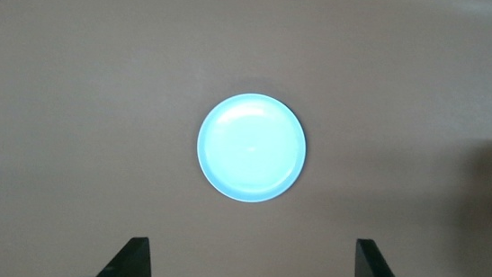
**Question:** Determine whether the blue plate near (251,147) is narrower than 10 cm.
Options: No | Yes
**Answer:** No

